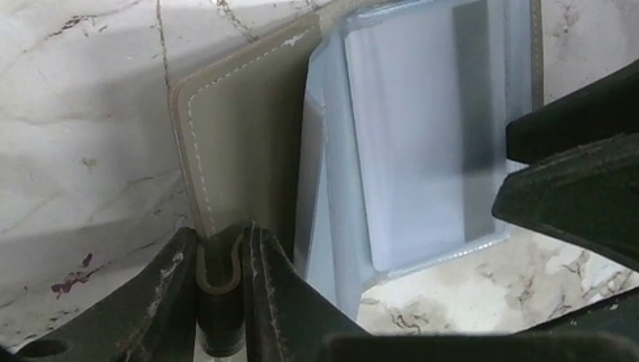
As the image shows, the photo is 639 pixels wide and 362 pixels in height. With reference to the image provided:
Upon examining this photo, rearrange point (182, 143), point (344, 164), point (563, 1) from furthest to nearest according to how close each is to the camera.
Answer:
point (563, 1) > point (344, 164) > point (182, 143)

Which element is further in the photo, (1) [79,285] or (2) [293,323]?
(1) [79,285]

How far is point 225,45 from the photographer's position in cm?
15.6

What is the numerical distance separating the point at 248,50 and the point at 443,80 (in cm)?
7.4

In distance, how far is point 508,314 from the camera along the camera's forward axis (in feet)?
0.902

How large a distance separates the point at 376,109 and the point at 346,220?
0.118ft

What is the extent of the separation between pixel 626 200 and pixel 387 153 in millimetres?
67

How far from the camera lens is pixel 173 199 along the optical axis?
161mm

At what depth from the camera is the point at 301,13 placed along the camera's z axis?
0.167 metres

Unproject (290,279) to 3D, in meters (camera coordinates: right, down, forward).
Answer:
(-0.006, 0.018, 0.105)

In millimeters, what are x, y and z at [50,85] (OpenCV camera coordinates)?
(-67, -24, 133)

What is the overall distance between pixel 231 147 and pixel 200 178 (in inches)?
0.52

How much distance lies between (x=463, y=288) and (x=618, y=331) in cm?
14.8

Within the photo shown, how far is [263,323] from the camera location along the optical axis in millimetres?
85

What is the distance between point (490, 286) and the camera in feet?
0.855

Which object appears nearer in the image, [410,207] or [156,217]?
[156,217]

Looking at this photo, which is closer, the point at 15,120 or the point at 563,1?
the point at 15,120

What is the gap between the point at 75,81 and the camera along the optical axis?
0.445 feet

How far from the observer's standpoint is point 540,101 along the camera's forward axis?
23.5 centimetres

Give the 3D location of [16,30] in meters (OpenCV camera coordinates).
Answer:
(-0.071, -0.035, 0.125)

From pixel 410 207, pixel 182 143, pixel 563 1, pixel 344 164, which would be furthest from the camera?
pixel 563 1

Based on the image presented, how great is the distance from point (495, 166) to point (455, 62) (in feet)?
0.144

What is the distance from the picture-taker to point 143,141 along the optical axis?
0.494 ft
